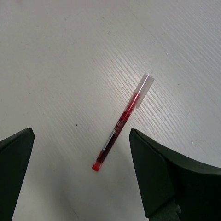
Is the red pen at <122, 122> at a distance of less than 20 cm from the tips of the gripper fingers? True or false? true
